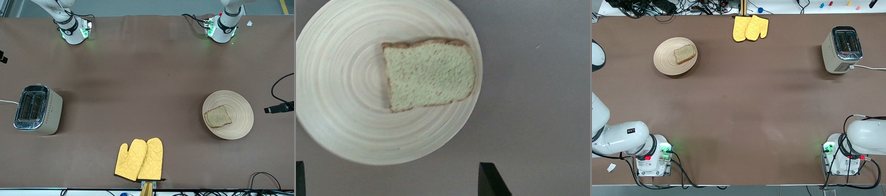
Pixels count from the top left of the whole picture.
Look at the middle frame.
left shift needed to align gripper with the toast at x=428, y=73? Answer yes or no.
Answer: no
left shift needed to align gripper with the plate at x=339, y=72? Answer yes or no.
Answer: yes
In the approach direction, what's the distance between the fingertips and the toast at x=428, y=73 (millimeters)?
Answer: 317 mm ahead.
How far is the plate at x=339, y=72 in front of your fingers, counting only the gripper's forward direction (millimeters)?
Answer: The plate at x=339, y=72: 308 mm.
